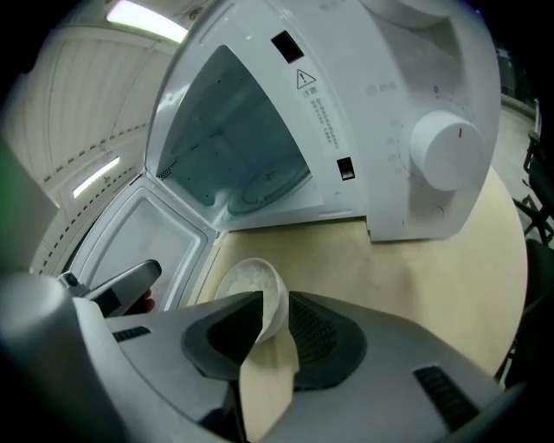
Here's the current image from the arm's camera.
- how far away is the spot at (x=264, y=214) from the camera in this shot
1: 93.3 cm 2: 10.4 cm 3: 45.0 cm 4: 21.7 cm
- 4
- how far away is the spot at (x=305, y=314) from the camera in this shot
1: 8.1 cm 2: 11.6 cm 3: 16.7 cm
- 1
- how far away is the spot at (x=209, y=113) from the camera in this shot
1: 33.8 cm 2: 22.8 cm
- 2
